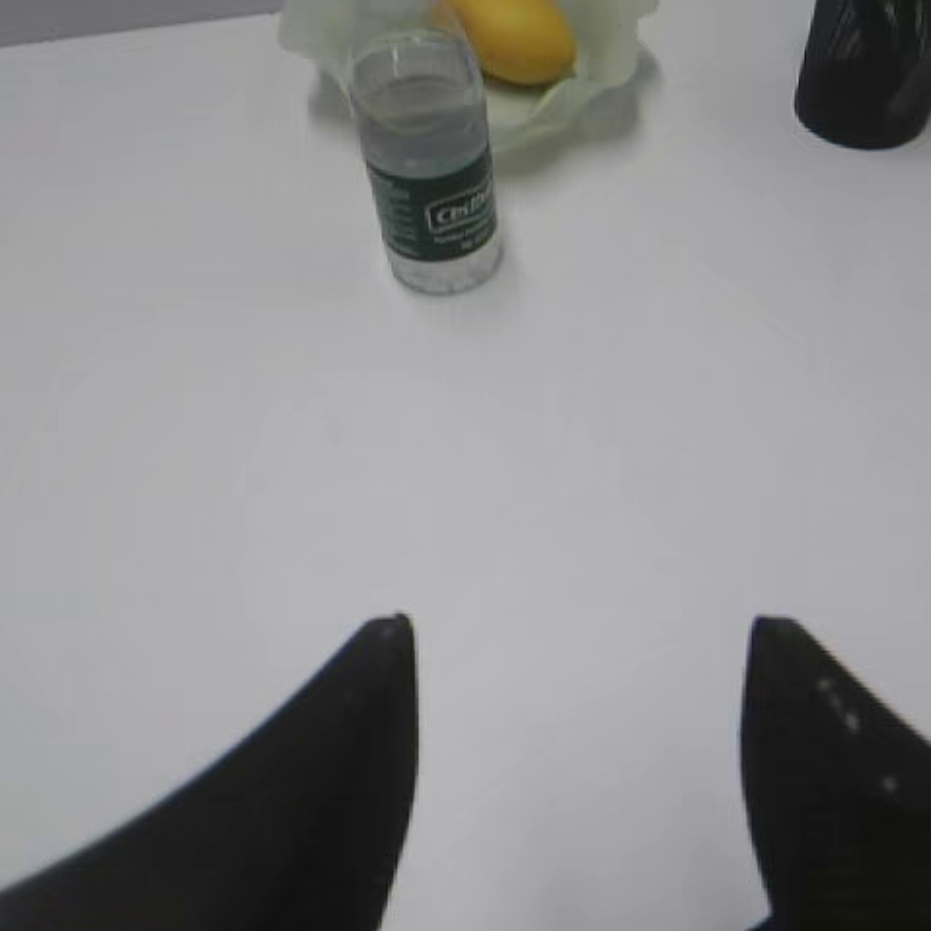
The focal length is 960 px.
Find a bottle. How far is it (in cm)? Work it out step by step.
Location: (415, 84)
Endpoints: (363, 149), (487, 135)
Apparent span = √((487 - 363)² + (149 - 135)²) = 125 px
Actual span ≈ 5.5 cm
Distance from the camera = focal length · actual span / apparent span = 960 · 5.5 / 125 = 42.2 cm
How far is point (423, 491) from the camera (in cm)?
41.5
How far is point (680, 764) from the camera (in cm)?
34.6
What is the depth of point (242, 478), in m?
0.421
